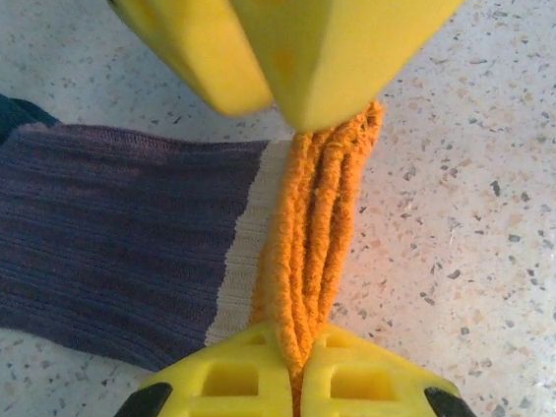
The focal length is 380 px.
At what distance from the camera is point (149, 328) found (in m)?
0.125

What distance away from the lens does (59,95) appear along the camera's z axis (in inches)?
7.20

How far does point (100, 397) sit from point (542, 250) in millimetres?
149

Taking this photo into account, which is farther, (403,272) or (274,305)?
(403,272)

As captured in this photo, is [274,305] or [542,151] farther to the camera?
[542,151]

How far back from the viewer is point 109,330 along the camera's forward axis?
5.11 inches

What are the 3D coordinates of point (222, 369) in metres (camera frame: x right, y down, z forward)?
(-0.010, 0.030, 0.071)

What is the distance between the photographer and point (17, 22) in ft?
0.690

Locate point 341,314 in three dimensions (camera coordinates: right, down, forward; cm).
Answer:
(2.0, 3.4, 12.1)

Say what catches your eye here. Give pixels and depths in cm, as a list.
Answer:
- orange cuff (313, 235): 8.1 cm

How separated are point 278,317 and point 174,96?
0.126 m

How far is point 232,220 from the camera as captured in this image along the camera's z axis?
5.12 inches

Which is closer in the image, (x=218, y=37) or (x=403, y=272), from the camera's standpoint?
(x=218, y=37)

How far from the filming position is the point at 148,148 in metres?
0.156

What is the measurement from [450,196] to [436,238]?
16 mm

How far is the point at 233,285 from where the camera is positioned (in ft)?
0.395

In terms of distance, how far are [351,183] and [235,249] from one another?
52 millimetres

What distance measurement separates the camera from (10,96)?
189mm
